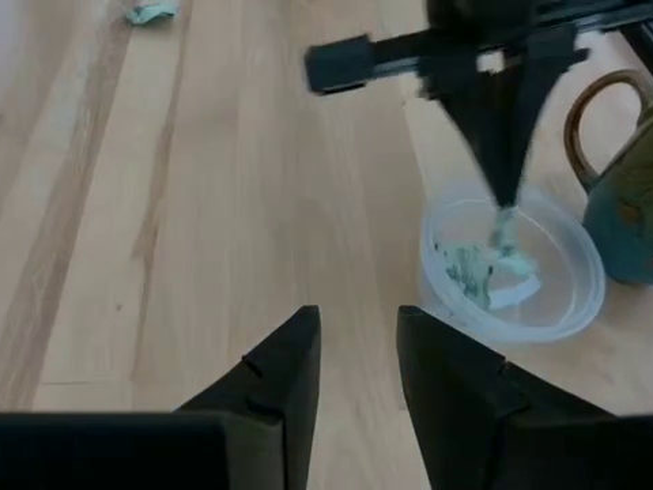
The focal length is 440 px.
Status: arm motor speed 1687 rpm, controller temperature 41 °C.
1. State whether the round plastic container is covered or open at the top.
It is open at the top, with no lid on it.
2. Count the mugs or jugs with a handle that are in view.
There is one, partly visible at the right edge.
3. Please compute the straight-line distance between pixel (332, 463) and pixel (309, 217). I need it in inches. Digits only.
6.0
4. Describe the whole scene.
A pale wooden surface holds a clear round plastic container with some light green and white scraps in it, next to a teal and brown piece of pottery with a handle. A black gripper reaches down into the container from above, while another pair of black gripper fingers shows at the bottom of the view. A small crumpled green scrap lies at the top left.
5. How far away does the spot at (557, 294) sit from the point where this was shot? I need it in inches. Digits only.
10.2
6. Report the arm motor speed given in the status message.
1687 rpm
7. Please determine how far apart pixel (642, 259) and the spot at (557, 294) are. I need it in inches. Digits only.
2.6
